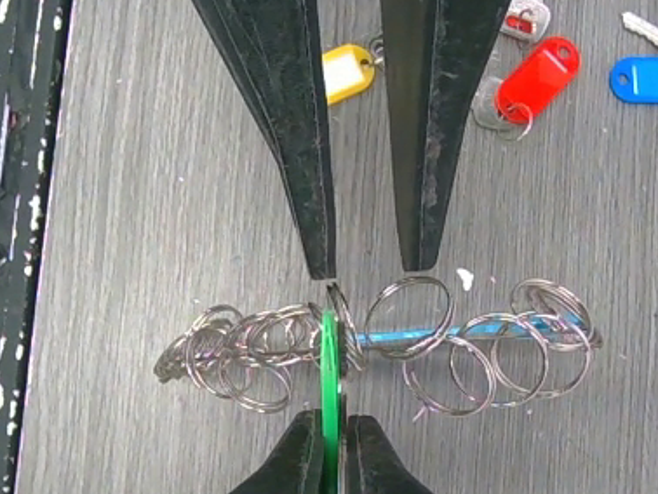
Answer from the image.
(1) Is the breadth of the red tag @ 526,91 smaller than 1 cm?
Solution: no
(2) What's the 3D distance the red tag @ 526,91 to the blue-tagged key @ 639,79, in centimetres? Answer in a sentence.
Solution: The real-world distance between the red tag @ 526,91 and the blue-tagged key @ 639,79 is approximately 5.5 cm.
